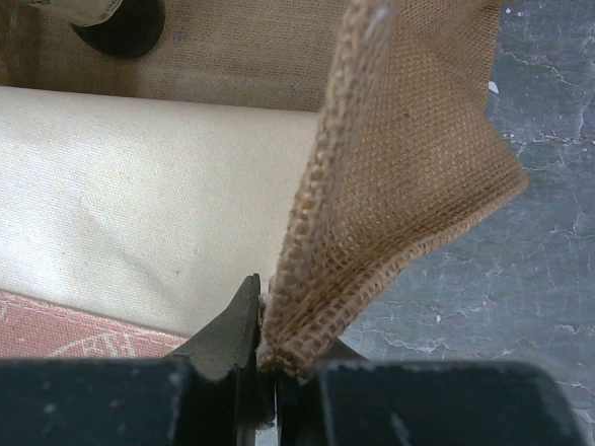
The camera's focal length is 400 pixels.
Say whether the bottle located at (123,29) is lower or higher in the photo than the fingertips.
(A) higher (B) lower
A
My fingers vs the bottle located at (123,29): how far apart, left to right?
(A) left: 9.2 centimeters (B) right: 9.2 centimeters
A
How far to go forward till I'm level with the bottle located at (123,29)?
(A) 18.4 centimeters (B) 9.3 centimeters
A
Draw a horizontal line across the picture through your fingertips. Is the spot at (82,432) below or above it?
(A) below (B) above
A
